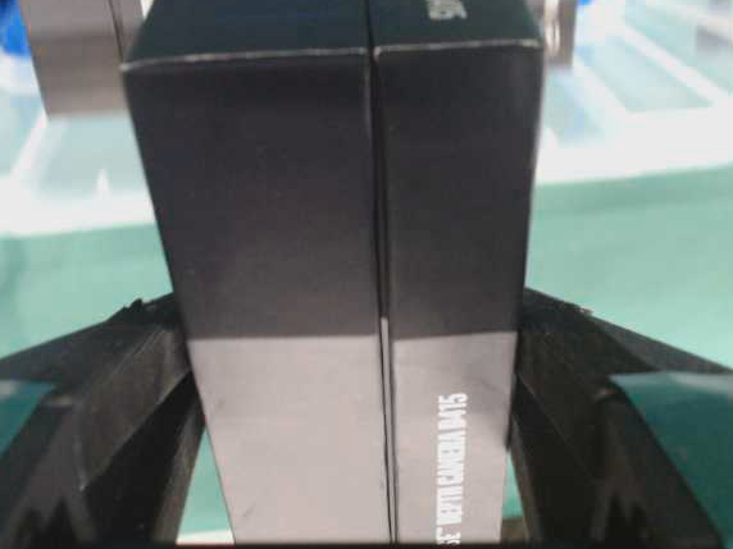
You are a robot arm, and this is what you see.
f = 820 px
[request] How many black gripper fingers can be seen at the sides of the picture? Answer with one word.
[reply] Two
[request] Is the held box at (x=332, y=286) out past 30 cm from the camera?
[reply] no
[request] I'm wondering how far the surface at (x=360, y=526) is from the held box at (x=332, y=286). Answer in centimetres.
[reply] 5.7 cm
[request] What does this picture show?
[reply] A black and grey box with white lettering is held between dark gripper fingers, with a green surface and blurry pale shapes behind it.
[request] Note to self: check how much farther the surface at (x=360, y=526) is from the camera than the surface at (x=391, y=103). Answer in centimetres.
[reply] 5.2 cm
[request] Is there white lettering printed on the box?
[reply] Yes, there is white lettering on the box.
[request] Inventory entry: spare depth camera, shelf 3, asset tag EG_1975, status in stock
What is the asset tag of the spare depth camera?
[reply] The asset tag is EG_1975.
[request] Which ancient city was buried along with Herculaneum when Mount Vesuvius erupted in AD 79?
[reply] Pompeii was buried in that eruption.
